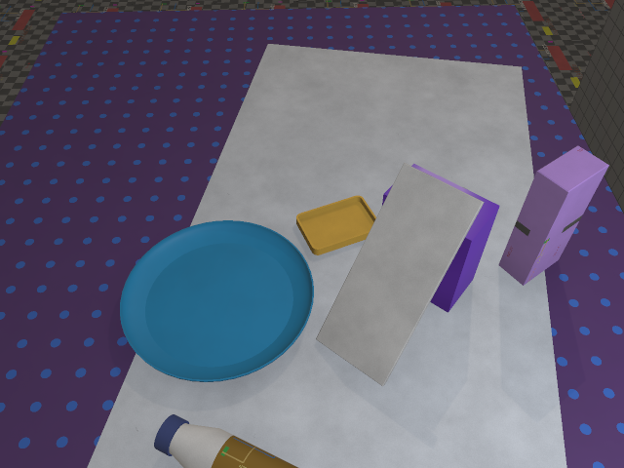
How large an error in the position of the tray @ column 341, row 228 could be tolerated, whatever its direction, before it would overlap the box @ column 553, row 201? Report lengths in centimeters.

13.1

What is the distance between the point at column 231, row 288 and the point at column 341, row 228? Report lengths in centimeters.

14.3

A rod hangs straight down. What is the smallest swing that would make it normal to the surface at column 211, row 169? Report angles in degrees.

1

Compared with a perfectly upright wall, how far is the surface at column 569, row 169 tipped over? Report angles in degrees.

90

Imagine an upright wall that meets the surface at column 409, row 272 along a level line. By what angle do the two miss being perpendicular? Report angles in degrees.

47

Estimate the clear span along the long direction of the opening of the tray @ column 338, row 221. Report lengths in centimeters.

7.9

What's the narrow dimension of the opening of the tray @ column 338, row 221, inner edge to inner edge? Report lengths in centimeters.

5.3

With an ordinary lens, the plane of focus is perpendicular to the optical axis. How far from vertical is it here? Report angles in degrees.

49

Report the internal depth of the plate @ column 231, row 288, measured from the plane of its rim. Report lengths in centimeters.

1.4

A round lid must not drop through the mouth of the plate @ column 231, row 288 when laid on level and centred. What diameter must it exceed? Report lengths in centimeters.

18.8

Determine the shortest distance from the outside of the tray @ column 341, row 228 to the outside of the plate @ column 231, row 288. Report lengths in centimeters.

1.9

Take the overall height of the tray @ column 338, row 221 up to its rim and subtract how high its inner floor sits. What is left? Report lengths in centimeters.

0.8

